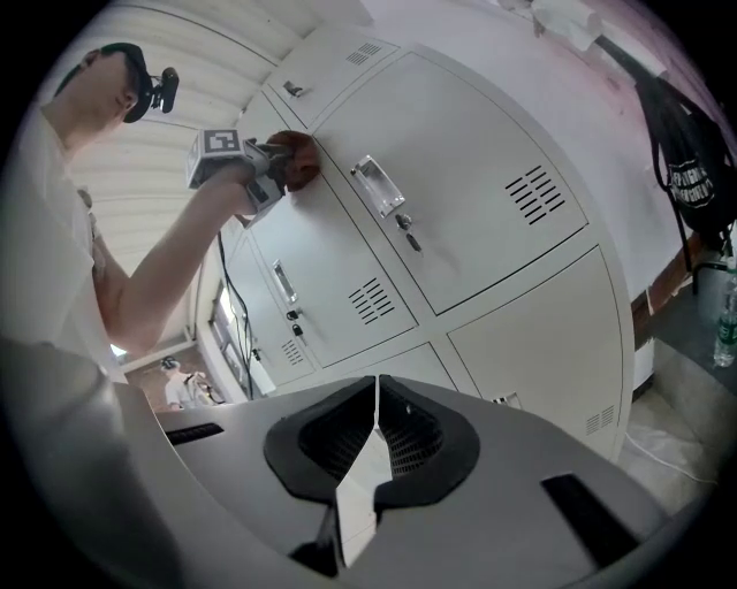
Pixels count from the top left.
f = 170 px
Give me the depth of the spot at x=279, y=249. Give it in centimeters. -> 37 cm
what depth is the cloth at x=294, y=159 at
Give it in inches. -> 10 in
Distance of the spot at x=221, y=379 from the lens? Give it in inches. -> 106 in
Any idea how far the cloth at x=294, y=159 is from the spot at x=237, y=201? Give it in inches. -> 6 in
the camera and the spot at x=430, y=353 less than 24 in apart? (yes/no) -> yes
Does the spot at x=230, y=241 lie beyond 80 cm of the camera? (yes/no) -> no
